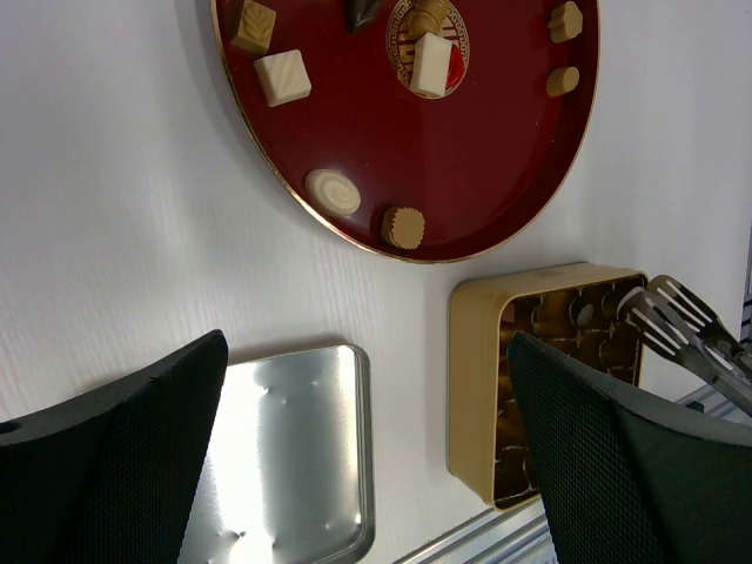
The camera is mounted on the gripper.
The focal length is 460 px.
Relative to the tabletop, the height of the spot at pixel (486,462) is 1.9 inches.
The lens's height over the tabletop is 11.4 inches.
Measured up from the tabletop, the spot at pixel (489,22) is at 0.0 inches.
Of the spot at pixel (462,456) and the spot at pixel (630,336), the spot at pixel (462,456) is lower.
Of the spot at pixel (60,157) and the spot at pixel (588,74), the spot at pixel (60,157) is lower.
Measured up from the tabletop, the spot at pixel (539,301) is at 1.7 inches.
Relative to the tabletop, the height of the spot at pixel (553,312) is 1.6 inches.
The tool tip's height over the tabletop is 6.4 inches.
